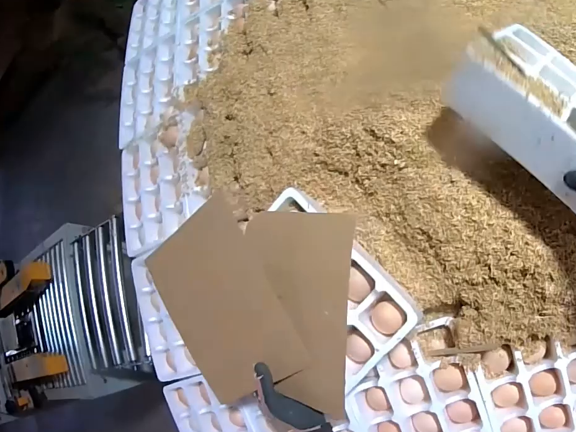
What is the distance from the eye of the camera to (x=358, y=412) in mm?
501

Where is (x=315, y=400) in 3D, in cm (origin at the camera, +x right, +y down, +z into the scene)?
(2.4, 22.3, 42.7)

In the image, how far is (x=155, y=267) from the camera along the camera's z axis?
55.0cm

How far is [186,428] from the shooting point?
2.146 ft

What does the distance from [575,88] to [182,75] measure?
728 mm

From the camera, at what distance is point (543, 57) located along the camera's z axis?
14.15 inches

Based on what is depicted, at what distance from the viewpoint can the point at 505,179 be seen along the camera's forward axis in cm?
41.9

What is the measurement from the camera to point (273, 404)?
441 millimetres

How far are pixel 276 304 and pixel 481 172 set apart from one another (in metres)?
0.301

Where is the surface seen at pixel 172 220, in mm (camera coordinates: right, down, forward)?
(-227, 5, 719)

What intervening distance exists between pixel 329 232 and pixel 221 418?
431 millimetres

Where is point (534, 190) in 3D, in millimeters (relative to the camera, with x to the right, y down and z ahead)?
(304, -39, 405)

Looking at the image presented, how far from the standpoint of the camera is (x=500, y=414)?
1.376 feet

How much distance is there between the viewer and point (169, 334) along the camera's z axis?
69.4cm

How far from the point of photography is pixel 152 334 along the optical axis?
2.321 feet
